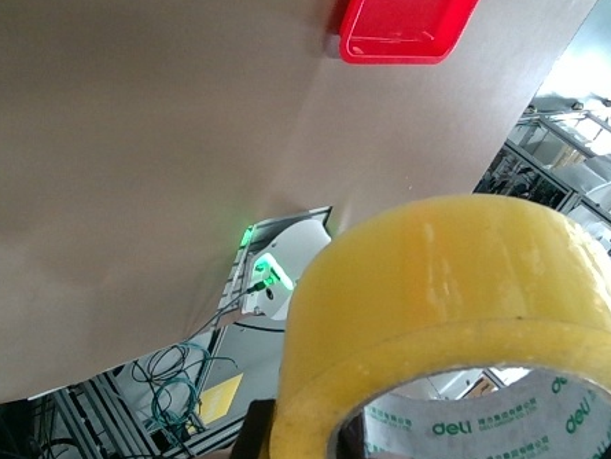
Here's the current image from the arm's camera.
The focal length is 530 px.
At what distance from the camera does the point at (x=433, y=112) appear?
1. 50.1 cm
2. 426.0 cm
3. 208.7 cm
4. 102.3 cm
4. 102.3 cm
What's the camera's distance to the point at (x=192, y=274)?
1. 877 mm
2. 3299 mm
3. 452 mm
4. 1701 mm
1. 877 mm
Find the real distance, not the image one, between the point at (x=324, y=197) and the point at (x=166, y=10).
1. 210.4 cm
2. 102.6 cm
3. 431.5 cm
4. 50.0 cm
4. 50.0 cm
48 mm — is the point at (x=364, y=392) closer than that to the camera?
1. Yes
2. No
2. No
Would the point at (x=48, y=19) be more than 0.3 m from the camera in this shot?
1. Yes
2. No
1. Yes
